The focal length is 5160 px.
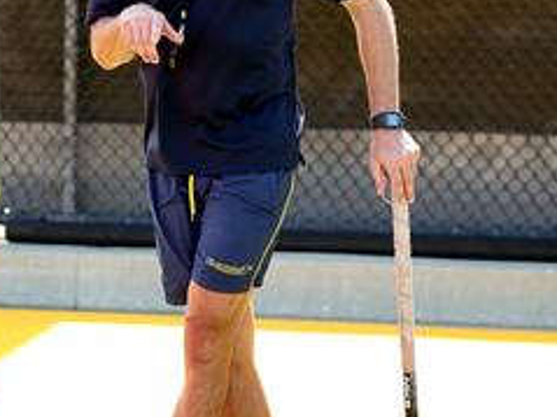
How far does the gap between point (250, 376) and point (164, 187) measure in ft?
1.76

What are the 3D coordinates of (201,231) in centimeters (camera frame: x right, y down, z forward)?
(-19, 6, 1288)

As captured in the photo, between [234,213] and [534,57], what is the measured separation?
9208mm

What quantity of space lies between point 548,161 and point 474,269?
2.84 feet

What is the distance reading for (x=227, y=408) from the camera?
1318 centimetres

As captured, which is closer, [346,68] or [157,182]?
[157,182]

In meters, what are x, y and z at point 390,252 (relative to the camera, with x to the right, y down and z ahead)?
(0.48, 0.19, 21.97)

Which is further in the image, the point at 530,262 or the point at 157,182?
the point at 530,262

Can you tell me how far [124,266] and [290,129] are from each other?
28.6ft

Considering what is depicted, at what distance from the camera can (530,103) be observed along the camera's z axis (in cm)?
2193

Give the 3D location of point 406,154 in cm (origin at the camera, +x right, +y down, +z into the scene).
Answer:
(31, -13, 1239)

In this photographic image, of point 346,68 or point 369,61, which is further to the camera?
point 346,68

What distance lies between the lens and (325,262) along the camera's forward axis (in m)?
21.5

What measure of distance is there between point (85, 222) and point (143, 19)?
33.8 ft

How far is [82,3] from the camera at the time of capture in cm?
2259

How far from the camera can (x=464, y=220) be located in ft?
72.5

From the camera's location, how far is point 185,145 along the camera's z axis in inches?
509

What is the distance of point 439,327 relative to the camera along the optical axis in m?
21.0

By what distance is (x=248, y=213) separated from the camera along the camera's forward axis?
1274cm

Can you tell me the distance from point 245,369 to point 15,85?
9956 millimetres

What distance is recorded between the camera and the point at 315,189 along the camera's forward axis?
2239 cm
